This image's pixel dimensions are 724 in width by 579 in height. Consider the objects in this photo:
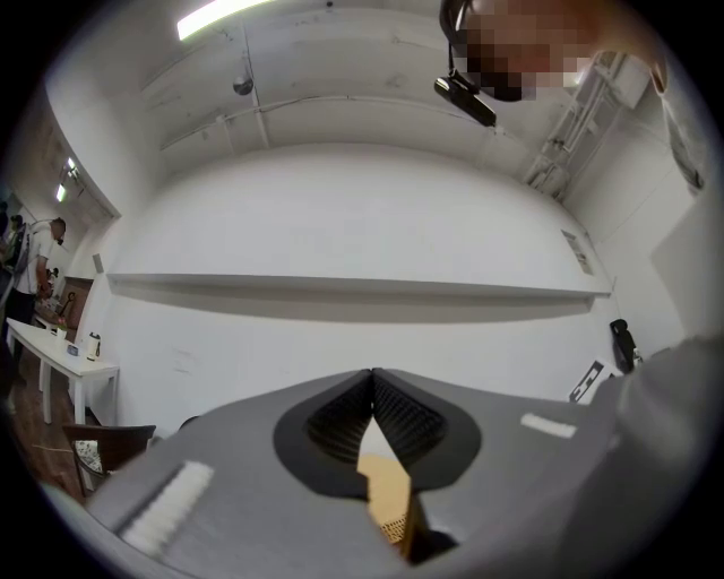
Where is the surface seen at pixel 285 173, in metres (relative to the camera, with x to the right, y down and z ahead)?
(-0.615, -0.885, 1.092)

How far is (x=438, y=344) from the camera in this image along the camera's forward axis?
0.771m

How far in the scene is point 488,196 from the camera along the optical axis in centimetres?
116.3

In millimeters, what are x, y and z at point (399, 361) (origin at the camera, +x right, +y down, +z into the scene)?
(154, 330, 729)

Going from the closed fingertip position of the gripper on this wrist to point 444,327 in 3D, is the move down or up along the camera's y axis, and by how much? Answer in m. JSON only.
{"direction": "down", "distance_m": 0.144}

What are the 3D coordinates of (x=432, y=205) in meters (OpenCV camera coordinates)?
(0.433, -0.542, 0.999)

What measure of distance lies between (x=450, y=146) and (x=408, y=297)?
1.727 m

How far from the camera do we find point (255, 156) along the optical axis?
1.269 m

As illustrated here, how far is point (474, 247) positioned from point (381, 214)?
1.845ft

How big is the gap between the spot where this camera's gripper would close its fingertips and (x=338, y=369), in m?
0.673

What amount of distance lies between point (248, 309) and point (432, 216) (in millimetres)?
1162

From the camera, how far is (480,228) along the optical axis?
0.941 metres

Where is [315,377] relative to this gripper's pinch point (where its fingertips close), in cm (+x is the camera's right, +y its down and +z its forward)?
(-22.8, 33.1, 56.4)

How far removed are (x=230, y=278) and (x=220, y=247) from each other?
0.734 ft

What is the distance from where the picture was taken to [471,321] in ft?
2.721

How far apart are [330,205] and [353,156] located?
739 mm

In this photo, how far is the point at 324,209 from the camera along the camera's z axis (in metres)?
0.905

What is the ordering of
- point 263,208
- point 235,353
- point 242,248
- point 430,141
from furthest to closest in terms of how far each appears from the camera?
point 430,141
point 263,208
point 242,248
point 235,353

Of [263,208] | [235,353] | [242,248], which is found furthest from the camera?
[263,208]

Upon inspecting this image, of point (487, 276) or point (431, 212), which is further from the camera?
point (431, 212)

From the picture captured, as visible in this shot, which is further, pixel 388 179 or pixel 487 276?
pixel 388 179

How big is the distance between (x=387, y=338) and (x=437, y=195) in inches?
40.34

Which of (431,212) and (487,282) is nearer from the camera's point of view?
(487,282)

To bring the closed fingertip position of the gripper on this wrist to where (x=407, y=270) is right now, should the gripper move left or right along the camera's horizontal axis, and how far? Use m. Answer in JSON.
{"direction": "right", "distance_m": 0.182}

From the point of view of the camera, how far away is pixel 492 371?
2.338 ft

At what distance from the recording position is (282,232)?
0.814 meters

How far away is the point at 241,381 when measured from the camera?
0.625 metres
